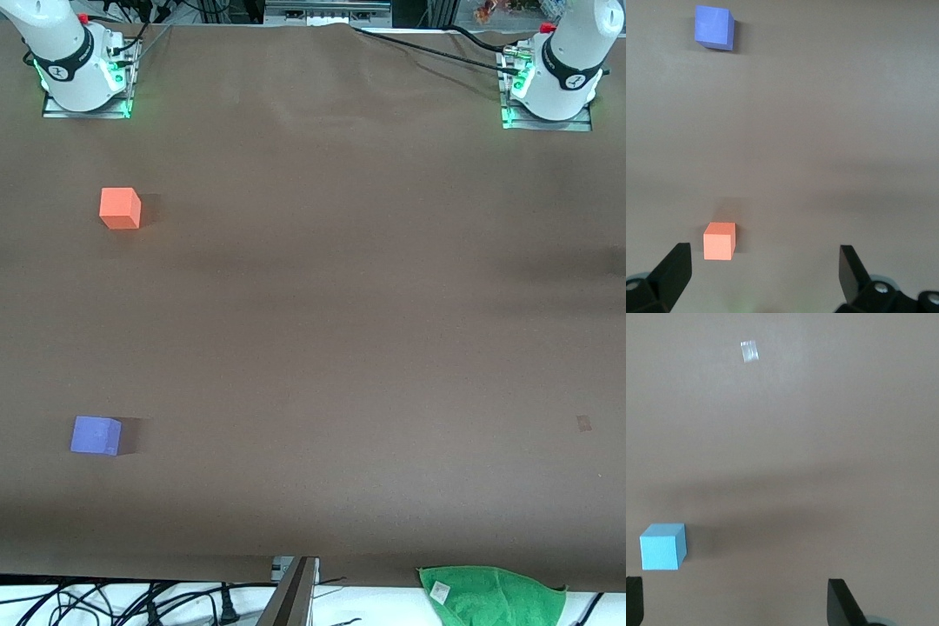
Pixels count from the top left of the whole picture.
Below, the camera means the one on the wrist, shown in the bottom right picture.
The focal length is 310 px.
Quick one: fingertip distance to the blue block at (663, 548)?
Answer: 15.0in
